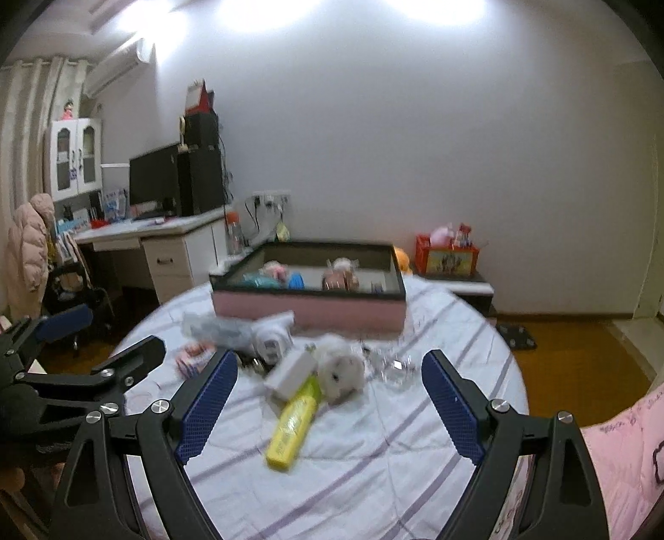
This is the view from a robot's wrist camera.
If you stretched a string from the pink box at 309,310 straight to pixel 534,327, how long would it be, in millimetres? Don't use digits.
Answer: one thousand nine hundred five millimetres
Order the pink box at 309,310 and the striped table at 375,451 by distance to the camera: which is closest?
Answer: the striped table
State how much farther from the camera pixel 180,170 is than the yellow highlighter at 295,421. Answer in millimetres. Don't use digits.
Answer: nine hundred forty-four millimetres
